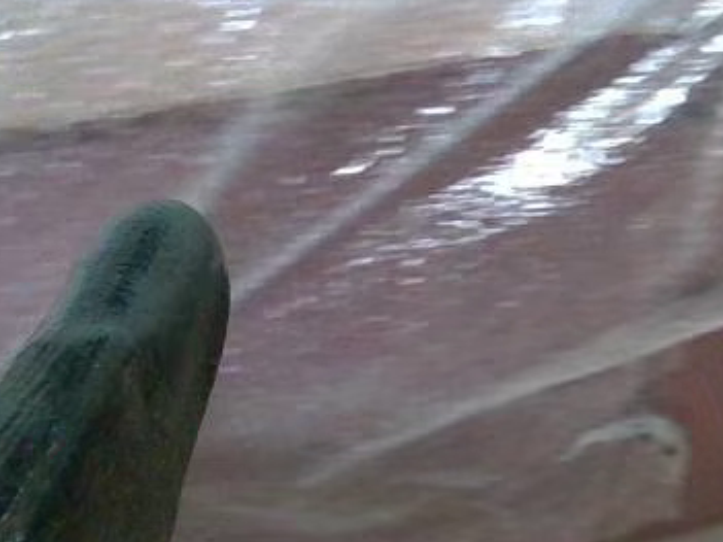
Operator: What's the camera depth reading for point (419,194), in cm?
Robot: 33.9
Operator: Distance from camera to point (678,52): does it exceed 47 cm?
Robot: no
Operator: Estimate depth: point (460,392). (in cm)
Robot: 46.9
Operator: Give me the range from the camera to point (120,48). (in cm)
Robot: 25.6
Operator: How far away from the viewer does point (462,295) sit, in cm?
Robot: 39.7
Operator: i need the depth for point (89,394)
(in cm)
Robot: 6.8
